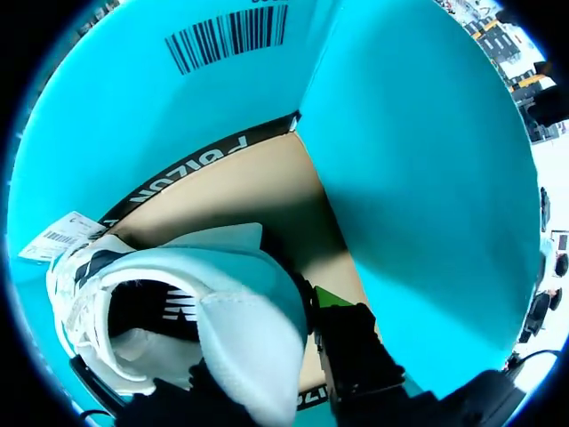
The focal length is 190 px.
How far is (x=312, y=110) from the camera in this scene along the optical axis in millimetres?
107

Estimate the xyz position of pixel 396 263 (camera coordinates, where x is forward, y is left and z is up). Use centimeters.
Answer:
(9.4, -5.7, -2.6)

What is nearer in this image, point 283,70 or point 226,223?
point 283,70

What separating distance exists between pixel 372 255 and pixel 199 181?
15.2cm

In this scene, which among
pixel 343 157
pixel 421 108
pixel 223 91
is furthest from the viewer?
pixel 343 157

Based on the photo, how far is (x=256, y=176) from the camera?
0.502 ft

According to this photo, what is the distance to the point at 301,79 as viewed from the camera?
0.272 ft

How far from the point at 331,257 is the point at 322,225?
0.030 metres

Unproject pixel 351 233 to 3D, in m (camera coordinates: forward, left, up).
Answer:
(0.142, -0.042, -0.011)

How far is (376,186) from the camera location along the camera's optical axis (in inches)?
3.37

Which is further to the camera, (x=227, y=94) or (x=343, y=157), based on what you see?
(x=343, y=157)

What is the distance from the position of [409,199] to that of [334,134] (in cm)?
5.8

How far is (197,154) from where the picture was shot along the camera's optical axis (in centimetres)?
11.6

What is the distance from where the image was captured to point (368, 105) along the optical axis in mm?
61

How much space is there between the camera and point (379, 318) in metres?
0.155

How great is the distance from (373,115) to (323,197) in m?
0.102

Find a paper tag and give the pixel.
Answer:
(54, 238)

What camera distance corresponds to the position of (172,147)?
0.291 feet
